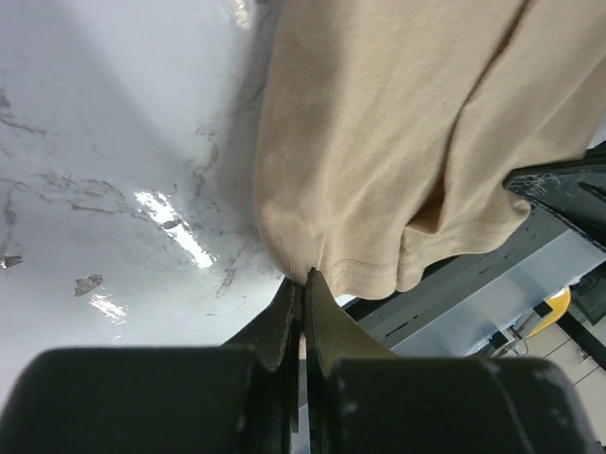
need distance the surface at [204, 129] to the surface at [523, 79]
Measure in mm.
Best guess: 131 mm.

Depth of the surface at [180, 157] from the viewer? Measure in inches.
4.3 in, roughly.

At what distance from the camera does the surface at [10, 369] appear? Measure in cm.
Depth: 13.5 cm.

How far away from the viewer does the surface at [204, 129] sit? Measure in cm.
Around 10.6 cm.

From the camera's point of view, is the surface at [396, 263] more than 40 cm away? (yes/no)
no

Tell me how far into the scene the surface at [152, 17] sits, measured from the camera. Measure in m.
Looks like 0.080 m.

